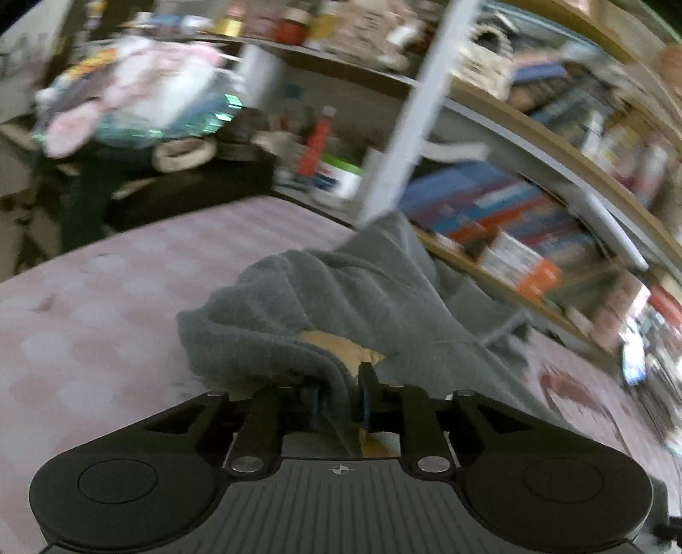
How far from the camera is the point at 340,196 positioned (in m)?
0.598

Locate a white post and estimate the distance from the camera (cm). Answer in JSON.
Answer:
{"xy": [408, 124], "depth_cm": 45.7}

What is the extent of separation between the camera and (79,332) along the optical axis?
159 mm

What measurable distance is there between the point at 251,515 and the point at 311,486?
0.53 inches

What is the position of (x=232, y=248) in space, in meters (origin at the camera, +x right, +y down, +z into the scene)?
(-0.122, -0.051, 0.337)

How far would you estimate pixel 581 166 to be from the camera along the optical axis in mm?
424

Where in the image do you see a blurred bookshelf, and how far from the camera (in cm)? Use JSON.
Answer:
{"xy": [532, 222], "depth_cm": 53.1}

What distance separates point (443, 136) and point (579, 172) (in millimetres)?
336

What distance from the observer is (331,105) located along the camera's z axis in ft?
2.431

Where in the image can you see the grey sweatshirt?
[323, 298]

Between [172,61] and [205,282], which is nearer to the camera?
[205,282]

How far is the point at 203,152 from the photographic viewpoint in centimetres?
41.0

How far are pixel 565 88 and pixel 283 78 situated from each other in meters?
0.689

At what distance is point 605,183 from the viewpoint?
0.411 m

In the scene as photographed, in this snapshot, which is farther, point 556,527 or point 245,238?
point 245,238

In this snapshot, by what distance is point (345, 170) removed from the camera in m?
0.579

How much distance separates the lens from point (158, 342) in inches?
7.44

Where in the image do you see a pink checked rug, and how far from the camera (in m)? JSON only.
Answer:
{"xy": [106, 307], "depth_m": 0.188}

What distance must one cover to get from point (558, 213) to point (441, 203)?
0.245m

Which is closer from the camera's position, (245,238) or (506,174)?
(245,238)

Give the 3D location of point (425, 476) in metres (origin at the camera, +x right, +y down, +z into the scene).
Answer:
(0.017, 0.037, 0.055)
